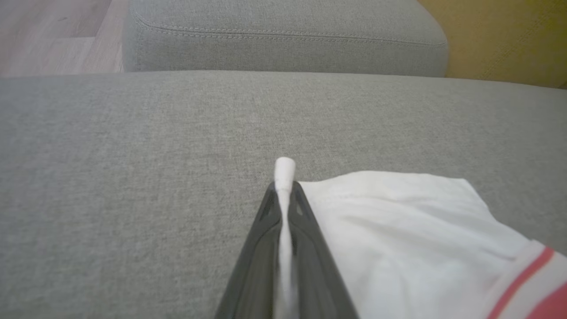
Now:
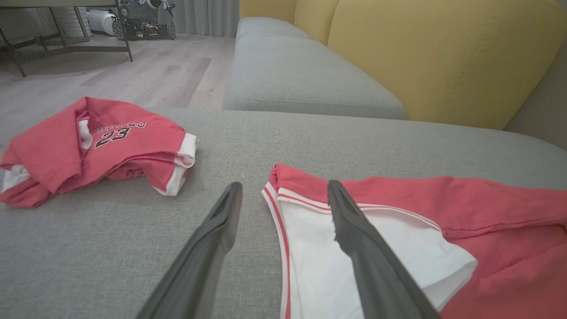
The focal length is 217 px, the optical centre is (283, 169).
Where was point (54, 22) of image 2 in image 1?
out of view
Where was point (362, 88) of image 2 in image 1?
[388, 1]
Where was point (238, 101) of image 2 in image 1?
[142, 33]
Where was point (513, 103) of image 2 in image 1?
out of view
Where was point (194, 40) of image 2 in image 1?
out of view
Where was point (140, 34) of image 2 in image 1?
out of view
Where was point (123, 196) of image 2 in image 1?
out of view
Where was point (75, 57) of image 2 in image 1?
out of view
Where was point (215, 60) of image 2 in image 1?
out of view
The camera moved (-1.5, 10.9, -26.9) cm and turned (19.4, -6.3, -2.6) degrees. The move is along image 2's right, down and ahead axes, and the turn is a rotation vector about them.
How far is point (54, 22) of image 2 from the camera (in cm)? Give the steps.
Match in image 1: out of view, so can't triangulate
Estimated depth ≈ 180.7 cm
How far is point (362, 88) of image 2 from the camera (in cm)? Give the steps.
Match in image 1: (388, 1)
Lens distortion: too large to triangulate
Estimated depth ≈ 67.9 cm
